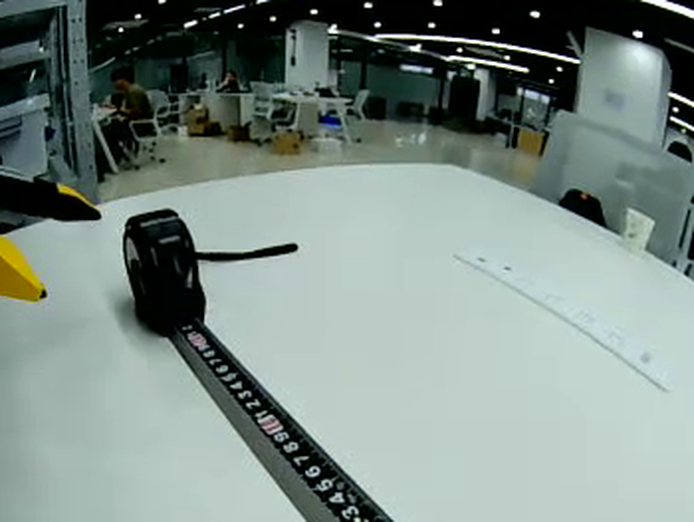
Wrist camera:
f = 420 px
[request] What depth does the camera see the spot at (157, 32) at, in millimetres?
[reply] 5019 millimetres
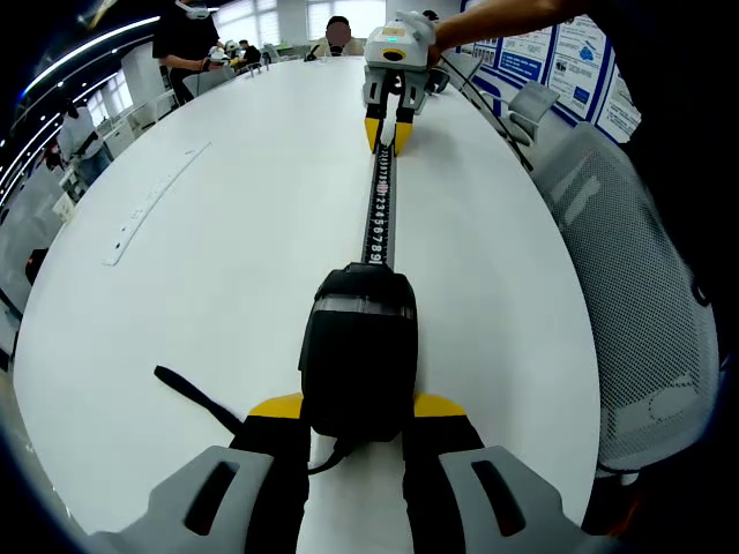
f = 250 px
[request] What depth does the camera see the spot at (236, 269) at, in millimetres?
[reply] 206 millimetres
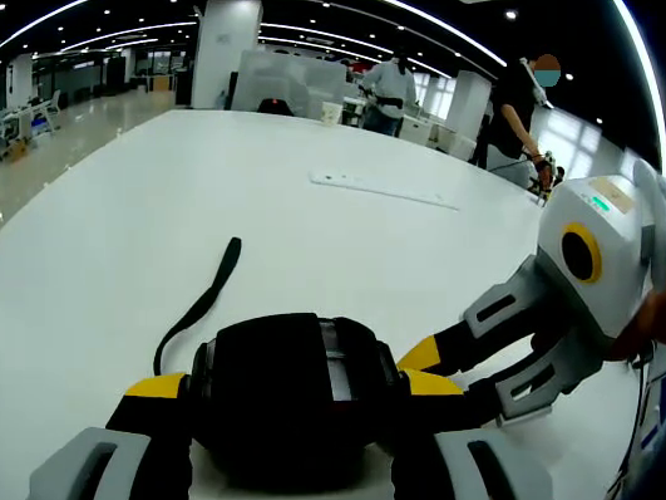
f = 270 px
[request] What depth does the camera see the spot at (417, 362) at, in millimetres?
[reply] 147 millimetres
